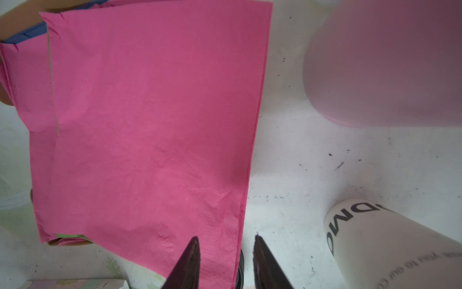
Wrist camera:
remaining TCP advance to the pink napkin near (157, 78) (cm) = 9.4
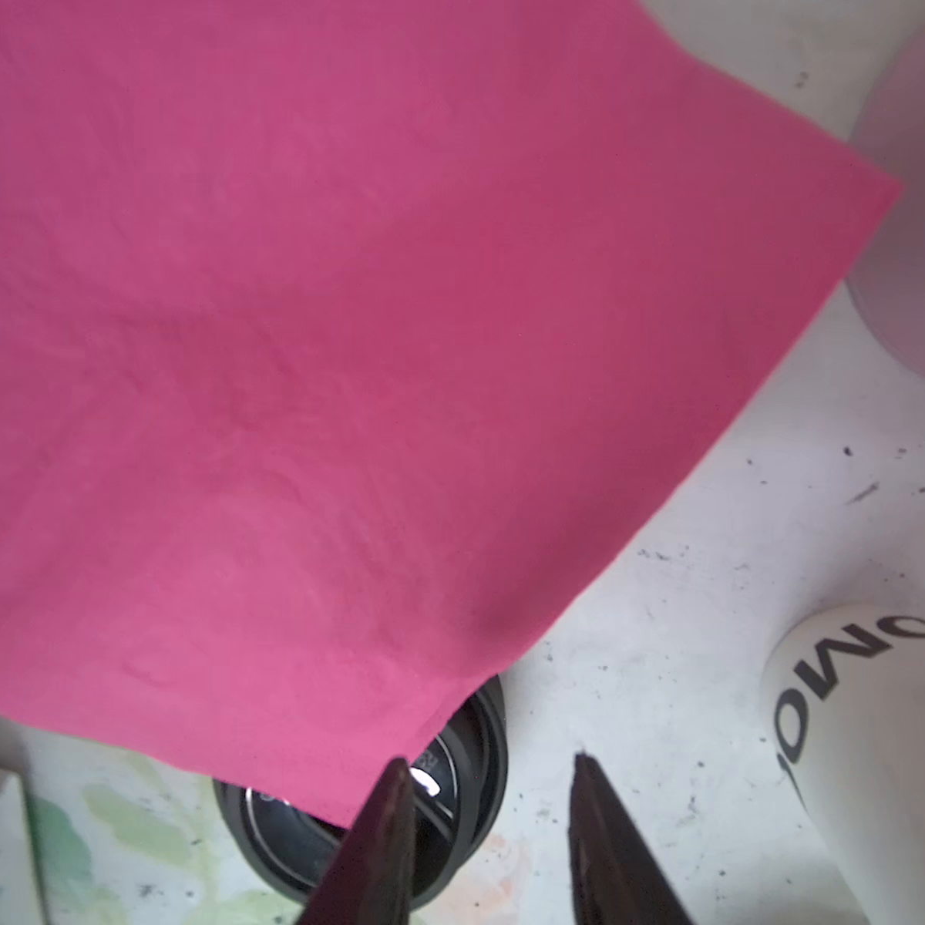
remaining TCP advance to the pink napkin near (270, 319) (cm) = 6.7
